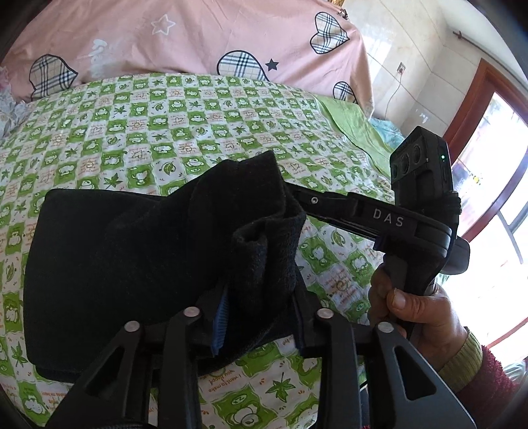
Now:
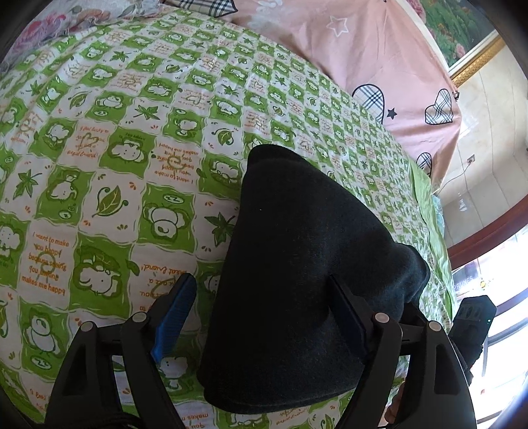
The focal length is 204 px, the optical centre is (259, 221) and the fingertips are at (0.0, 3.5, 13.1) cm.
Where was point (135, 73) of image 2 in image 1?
[14, 182]
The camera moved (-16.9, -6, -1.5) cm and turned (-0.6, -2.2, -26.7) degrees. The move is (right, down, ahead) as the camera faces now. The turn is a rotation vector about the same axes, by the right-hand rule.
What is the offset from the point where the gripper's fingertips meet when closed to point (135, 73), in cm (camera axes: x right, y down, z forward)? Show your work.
Match in image 1: (14, 182)
Lens distortion: too large to triangulate
Depth by eye ≈ 15.0 cm
Right of the camera ≈ -14.0 cm
Down from the camera ≈ -16.7 cm
From the fingertips = (right, down, depth) - fingertips = (-14.0, -16.7, 15.0) - (0.0, 3.5, 13.1) = (-14.0, -20.2, 1.9) cm
If I closed now, would that point be between the fingertips? no
